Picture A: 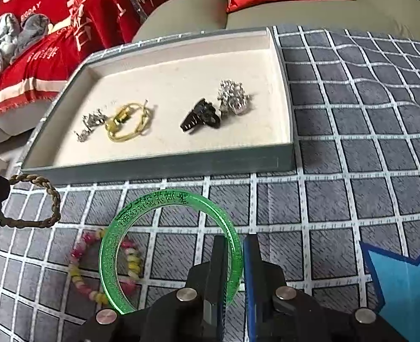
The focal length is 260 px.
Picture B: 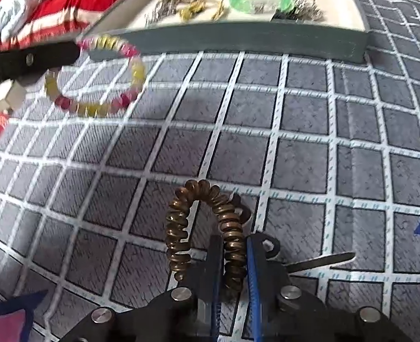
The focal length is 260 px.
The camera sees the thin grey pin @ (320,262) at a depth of 12.3cm.
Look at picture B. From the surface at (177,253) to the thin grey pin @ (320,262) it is 7.6cm.
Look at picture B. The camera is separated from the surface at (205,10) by 27.5cm.
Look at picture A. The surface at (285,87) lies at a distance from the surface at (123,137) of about 17.5cm.
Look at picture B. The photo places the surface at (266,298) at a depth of 7.1cm.
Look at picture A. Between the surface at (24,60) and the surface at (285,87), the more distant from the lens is the surface at (24,60).
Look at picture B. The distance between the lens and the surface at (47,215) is 17.2cm.
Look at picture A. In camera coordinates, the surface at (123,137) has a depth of 27.2cm.
